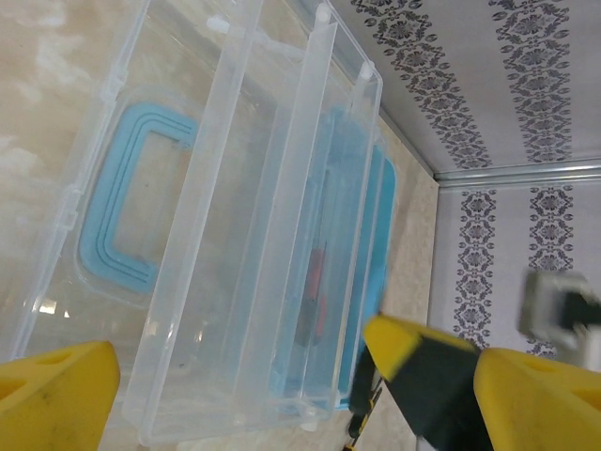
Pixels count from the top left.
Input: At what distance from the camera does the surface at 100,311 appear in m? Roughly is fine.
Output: 0.24
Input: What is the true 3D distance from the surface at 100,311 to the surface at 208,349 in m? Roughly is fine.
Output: 0.10
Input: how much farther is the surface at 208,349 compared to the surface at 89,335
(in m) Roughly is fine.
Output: 0.07
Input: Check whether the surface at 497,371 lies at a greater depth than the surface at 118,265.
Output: no
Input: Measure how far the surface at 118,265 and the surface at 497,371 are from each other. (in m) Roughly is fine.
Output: 0.23
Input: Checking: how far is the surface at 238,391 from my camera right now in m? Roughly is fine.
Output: 0.18
